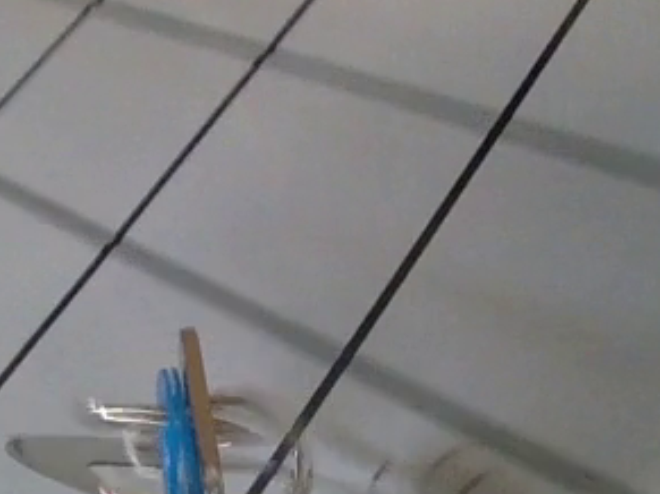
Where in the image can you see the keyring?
(187,463)

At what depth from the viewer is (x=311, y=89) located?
343mm

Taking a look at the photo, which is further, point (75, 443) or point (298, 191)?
point (298, 191)

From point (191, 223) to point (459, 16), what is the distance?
129 millimetres

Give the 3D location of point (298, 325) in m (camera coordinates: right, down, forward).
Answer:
(-0.011, 0.025, 0.286)

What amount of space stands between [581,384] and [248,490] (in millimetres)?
97

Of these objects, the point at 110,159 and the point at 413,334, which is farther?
the point at 110,159

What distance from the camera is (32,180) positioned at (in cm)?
34.6

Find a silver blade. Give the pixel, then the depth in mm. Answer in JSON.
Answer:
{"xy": [55, 463], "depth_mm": 274}

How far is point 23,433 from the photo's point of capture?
28.2 centimetres

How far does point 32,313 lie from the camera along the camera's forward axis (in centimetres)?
30.9

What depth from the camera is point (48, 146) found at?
356 millimetres

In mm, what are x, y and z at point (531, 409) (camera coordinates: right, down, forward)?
(54, 44, 258)

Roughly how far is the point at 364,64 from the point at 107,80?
4.30 inches

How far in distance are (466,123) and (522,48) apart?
38 millimetres

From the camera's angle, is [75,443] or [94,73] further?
[94,73]

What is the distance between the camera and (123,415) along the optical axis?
279 millimetres

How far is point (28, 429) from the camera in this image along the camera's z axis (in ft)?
0.927

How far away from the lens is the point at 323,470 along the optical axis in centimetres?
25.8
